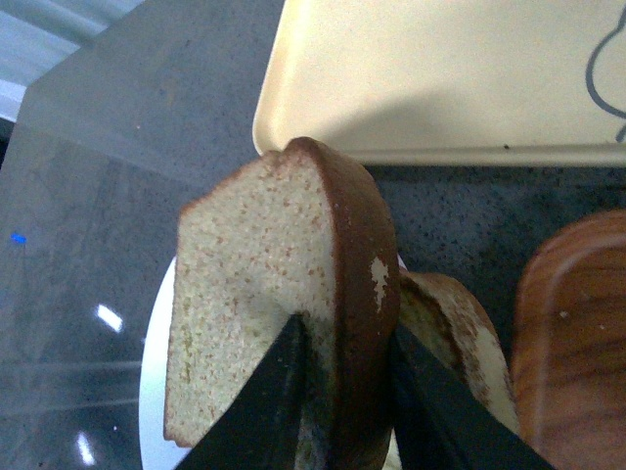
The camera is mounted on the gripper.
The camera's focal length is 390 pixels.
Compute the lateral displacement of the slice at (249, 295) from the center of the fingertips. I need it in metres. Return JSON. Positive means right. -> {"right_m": -0.026}
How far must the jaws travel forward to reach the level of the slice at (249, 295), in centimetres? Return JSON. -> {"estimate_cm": 1.4}
